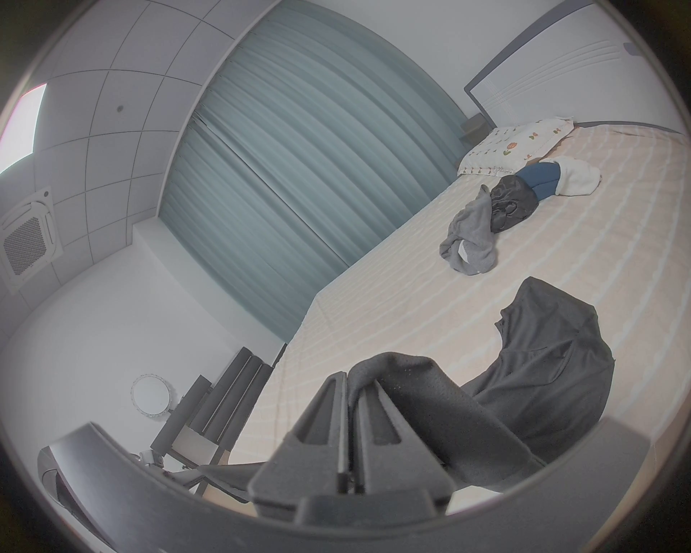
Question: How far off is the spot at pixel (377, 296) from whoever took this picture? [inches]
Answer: Approx. 30.1 inches

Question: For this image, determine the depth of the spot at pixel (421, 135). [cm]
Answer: Approx. 122.6 centimeters

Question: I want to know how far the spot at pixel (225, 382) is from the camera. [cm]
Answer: Approx. 179.3 centimeters

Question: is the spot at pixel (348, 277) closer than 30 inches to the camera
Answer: No

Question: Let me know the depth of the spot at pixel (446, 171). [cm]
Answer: Approx. 133.0 centimeters

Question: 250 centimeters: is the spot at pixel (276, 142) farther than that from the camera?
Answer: No

